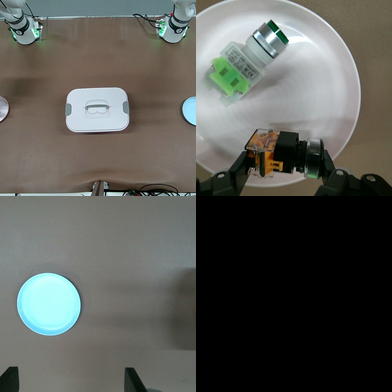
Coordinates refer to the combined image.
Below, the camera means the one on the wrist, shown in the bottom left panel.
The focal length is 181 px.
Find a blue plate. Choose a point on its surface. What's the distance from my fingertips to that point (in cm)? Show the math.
Where the fingertips would meet: at (71, 377), depth ≈ 16.4 cm
Blue plate: at (48, 304), depth ≈ 54.0 cm
Ahead = object depth − fingertip depth = 54.0 − 16.4 = 37.6 cm
Right of the fingertips ≈ -9.1 cm
Down from the fingertips ≈ -7.7 cm
Straight-line distance = √(ahead² + right² + down²) = √(37.6² + (-9.1)² + (-7.7)²) = 39.4 cm
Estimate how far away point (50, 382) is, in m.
0.602
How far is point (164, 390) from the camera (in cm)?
60.6
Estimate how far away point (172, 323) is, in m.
0.556
